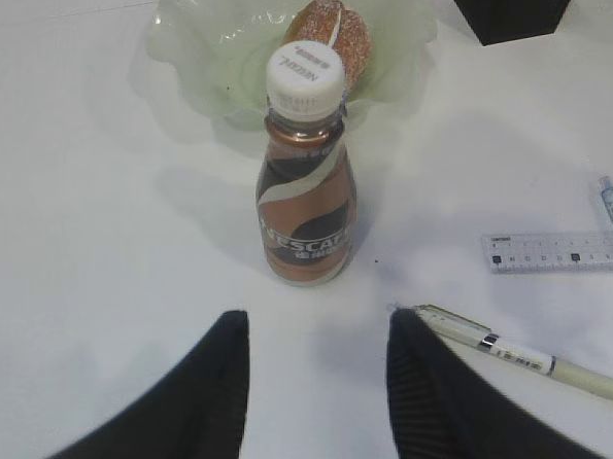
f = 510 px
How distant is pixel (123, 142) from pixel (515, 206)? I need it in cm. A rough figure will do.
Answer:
About 30 centimeters.
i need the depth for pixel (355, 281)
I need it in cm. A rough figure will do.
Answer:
33 centimeters from the camera.
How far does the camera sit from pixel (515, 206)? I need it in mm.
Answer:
That's 363 millimeters.
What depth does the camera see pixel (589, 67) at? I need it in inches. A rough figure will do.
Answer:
I'd say 17 inches.
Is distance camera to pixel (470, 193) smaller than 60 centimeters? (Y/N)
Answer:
Y
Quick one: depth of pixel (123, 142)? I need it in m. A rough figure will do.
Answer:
0.40 meters.
